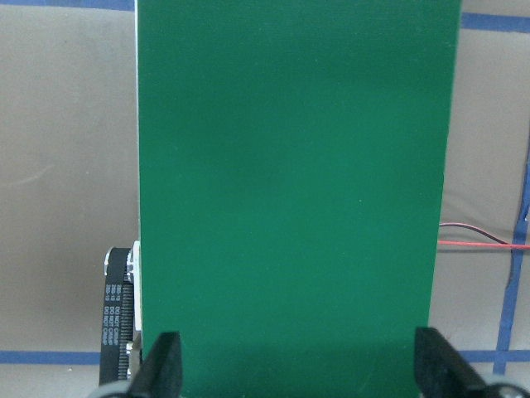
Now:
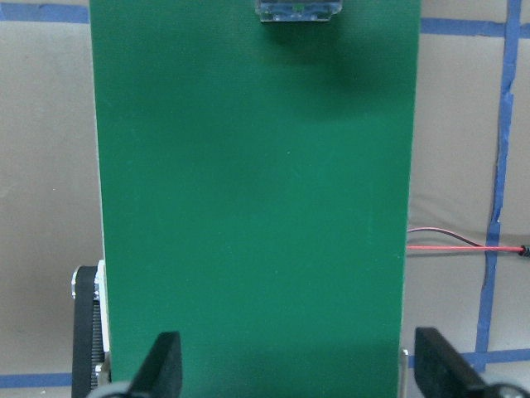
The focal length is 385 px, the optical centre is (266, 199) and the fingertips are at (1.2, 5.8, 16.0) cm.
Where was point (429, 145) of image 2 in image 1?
[458, 142]
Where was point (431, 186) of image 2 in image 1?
[459, 183]
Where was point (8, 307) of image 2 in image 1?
[40, 285]
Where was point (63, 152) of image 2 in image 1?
[97, 137]
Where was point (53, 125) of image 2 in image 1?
[89, 110]
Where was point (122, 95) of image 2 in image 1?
[163, 88]
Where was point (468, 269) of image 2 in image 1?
[493, 266]
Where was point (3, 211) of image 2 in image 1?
[38, 191]
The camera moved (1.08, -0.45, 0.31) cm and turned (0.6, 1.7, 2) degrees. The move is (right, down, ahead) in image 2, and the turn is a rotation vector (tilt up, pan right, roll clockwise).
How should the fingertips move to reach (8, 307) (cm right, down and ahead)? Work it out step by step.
Same point in image 1: (40, 285)
Lens distortion: small
Without the rotation = (40, 285) rotated by (-0.6, -1.7, -2) degrees = (27, 299)
Parallax in x = 27 − 8 = 19 px
Pixels from centre = 27 − 266 = -239 px
Depth = (focal length × move right − pixels from centre × move ahead) / parallax = (385 × 1.08 − (-239) × 0.31) / 19 = (415.8 − (-74.09)) / 19 = 489.89 / 19 = 25.8 cm
Right of the camera = (x − centre x) × depth / focal length = (8 − 266) × 25.8 / 385 = -17.3 cm
Down from the camera = (y − centre y) × depth / focal length = (307 − 199) × 25.8 / 385 = 7.2 cm
From the fingertips = (right, down, depth) − fingertips = (-17.3, 7.2, 25.8) − (1.2, 5.8, 16.0) = (-18.5, 1.4, 9.8) cm
Is that point where the fingertips would close? no
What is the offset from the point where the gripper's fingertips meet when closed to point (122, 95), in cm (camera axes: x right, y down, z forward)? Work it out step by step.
Same point in image 1: (163, 88)
Lens distortion: small
Without the rotation = (163, 88) rotated by (-0.6, -1.7, -2) degrees = (147, 95)
Parallax in x = 147 − 122 = 25 px
Pixels from centre = 147 − 266 = -119 px
Depth = (focal length × move right − pixels from centre × move ahead) / parallax = (385 × 1.08 − (-119) × 0.31) / 25 = (415.8 − (-36.89)) / 25 = 452.69 / 25 = 18.1 cm
Right of the camera = (x − centre x) × depth / focal length = (122 − 266) × 18.1 / 385 = -6.8 cm
Down from the camera = (y − centre y) × depth / focal length = (95 − 199) × 18.1 / 385 = -4.9 cm
From the fingertips = (right, down, depth) − fingertips = (-6.8, -4.9, 18.1) − (1.2, 5.8, 16.0) = (-8.0, -10.7, 2.1) cm
Is that point where the fingertips would close? no
